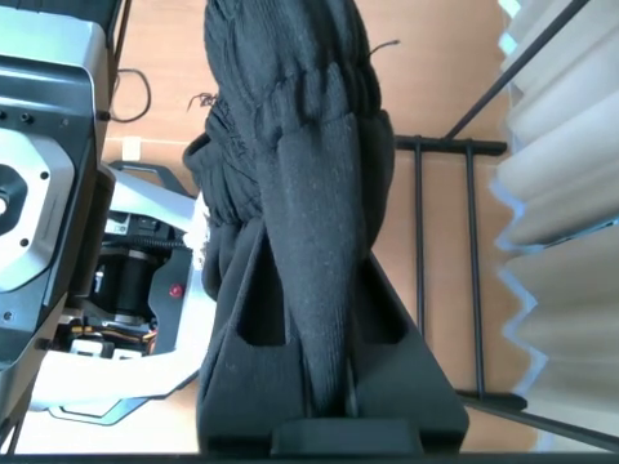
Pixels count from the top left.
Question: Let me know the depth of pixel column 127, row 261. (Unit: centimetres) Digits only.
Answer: 94.2

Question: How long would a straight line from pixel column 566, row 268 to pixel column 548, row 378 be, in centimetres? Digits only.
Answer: 30.7

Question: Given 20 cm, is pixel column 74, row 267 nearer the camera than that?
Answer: no

